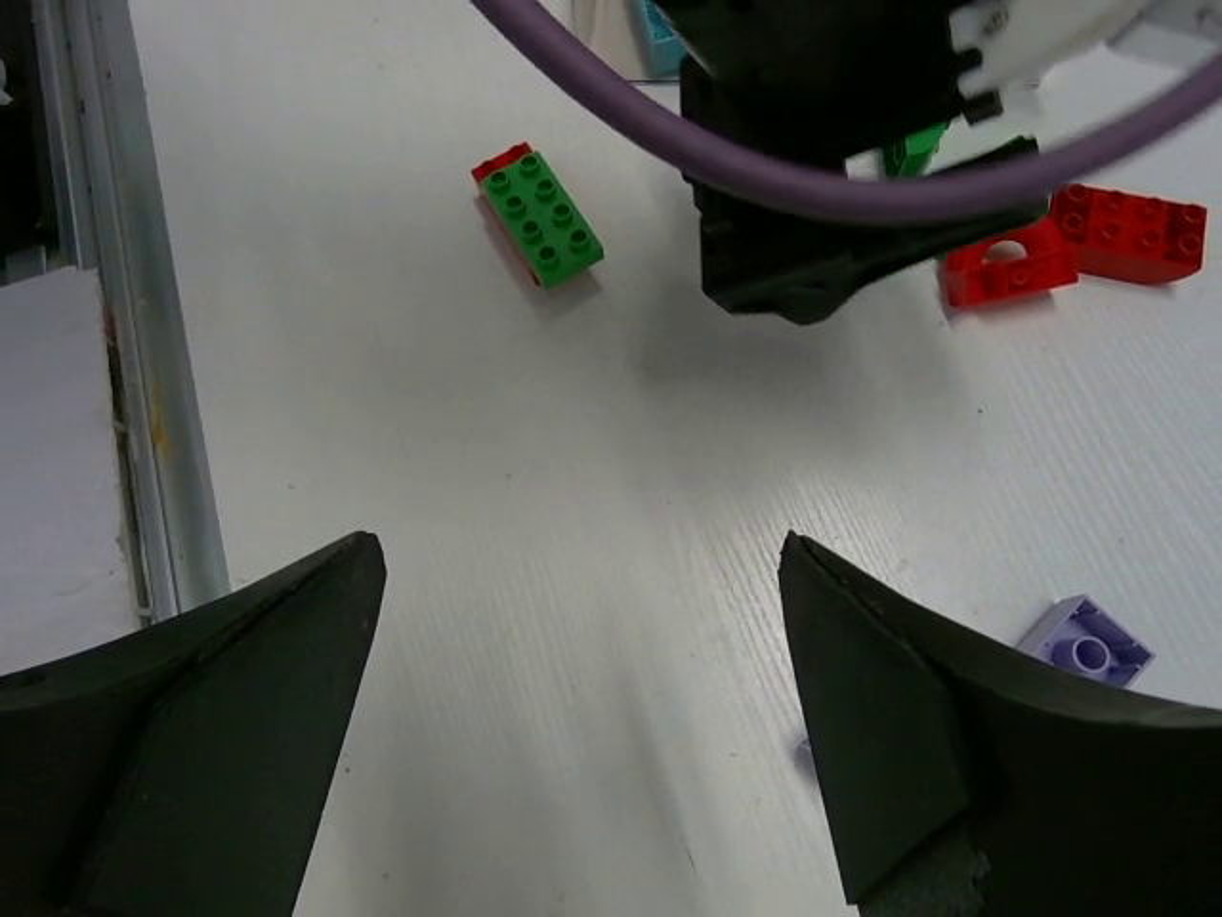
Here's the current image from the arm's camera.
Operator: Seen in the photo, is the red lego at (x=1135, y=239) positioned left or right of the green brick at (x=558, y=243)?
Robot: right
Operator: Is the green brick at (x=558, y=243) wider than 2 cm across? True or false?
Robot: True
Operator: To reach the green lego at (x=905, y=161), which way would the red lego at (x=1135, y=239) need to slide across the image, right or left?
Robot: left
